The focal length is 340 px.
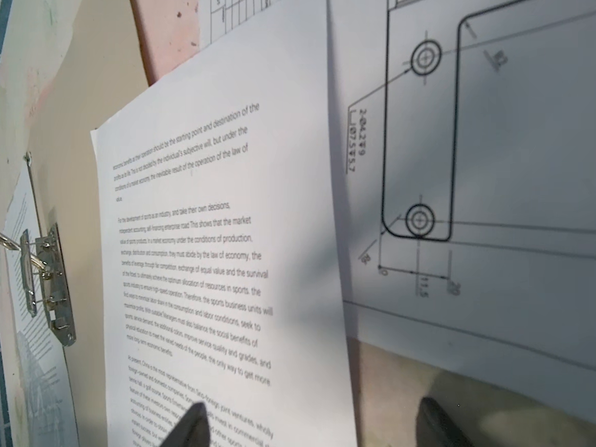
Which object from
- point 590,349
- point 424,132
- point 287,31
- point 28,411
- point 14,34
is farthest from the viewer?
point 28,411

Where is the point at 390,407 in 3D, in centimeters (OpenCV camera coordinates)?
(2.8, 5.1, 10.2)

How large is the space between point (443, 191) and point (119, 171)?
0.201 meters

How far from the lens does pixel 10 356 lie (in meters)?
0.556

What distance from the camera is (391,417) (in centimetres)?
10.2

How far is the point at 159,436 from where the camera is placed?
0.203 metres

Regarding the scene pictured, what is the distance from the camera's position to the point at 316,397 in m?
0.121

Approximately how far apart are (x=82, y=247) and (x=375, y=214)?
26.0cm

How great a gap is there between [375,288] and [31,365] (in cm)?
50.5

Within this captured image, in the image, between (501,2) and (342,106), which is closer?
(501,2)

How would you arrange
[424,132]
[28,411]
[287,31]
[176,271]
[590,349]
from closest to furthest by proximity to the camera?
[590,349]
[424,132]
[287,31]
[176,271]
[28,411]

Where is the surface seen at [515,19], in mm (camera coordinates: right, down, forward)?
(49, -43, 76)

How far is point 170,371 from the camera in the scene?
18.9 cm

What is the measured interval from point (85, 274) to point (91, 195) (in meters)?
0.061

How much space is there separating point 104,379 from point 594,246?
0.976 feet

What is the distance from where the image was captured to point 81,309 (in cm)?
28.5

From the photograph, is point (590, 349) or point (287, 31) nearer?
point (590, 349)

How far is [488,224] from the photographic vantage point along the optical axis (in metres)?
0.082

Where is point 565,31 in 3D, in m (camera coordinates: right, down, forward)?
(0.056, -0.038, 0.070)

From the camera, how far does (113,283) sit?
236 mm

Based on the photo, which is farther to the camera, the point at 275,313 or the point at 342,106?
the point at 275,313

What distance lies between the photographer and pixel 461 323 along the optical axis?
0.287 feet

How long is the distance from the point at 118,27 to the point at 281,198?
168 millimetres
